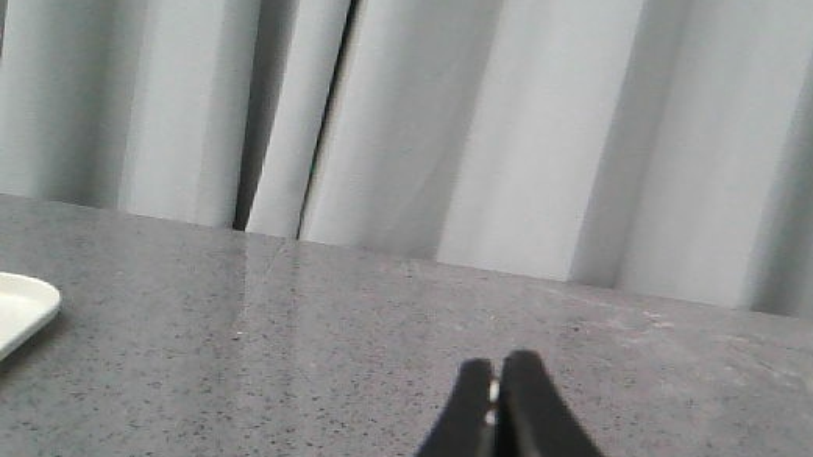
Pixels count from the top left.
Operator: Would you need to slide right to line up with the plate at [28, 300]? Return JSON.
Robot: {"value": false}
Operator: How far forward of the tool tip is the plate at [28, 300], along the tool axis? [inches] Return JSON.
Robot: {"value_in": 10.7}
